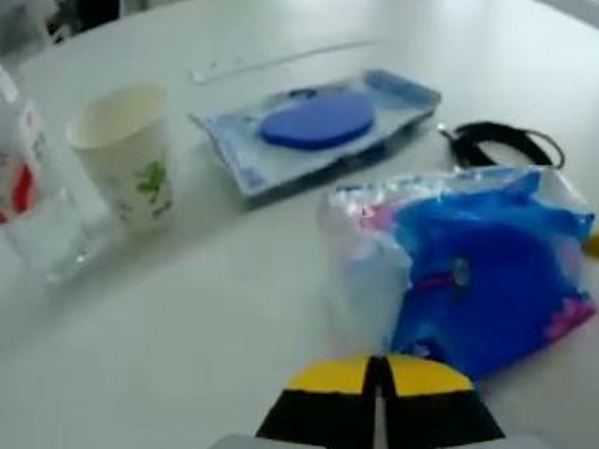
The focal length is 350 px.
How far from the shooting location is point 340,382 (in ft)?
0.283

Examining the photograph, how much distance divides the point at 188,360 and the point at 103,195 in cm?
10.9

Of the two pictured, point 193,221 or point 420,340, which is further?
point 193,221

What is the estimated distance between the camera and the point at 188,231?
226 millimetres

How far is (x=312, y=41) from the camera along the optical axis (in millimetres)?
469

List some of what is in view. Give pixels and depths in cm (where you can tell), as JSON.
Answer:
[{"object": "white table", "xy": [85, 379]}, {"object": "red label", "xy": [12, 178]}, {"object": "paper cup", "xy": [131, 157], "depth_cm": 17.8}, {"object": "round disc", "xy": [317, 124], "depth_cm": 28.5}, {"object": "blue plastic packet", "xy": [469, 283], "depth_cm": 12.0}]

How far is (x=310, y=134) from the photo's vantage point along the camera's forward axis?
0.273m

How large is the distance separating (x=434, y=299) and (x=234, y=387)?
105 mm

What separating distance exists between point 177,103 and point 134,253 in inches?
7.86

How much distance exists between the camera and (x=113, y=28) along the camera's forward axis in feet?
2.137

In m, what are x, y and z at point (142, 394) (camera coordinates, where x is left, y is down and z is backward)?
(0.086, 0.087, -0.152)

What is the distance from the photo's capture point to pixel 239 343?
0.565 ft

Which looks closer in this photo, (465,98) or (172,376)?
(172,376)

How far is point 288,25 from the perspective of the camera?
0.538 metres

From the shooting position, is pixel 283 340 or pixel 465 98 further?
pixel 465 98

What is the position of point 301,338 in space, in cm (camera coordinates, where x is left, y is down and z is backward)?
(0.1, 5.9, -17.3)

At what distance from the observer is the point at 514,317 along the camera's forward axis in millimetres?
123

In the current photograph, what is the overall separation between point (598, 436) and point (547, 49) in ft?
2.556
